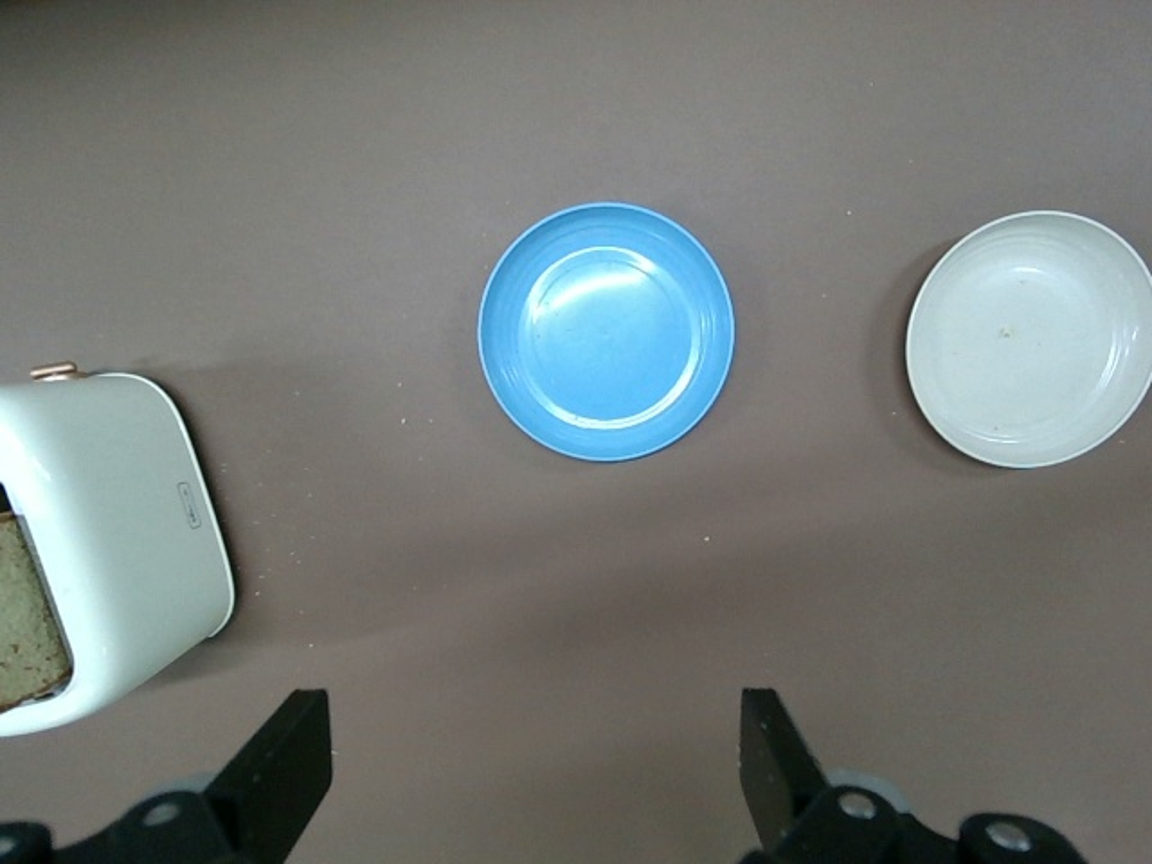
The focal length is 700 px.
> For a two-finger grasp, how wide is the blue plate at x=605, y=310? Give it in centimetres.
Just about 19.9 cm.
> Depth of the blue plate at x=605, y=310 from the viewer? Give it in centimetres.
Close to 55.7 cm.
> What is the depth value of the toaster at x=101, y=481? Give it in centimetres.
I'd say 45.9 cm.
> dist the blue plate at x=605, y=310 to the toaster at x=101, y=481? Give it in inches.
Around 14.8 in.
